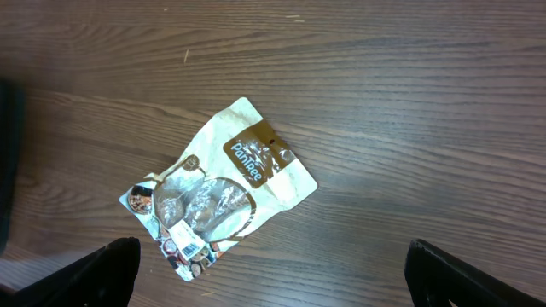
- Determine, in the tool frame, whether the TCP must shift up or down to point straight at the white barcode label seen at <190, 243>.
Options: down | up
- down
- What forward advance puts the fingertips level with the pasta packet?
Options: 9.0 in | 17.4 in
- 9.0 in
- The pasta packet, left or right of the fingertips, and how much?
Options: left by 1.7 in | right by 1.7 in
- left by 1.7 in
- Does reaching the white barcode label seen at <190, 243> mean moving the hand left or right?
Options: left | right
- left
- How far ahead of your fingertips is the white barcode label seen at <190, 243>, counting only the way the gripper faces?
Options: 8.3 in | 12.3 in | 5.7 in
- 8.3 in
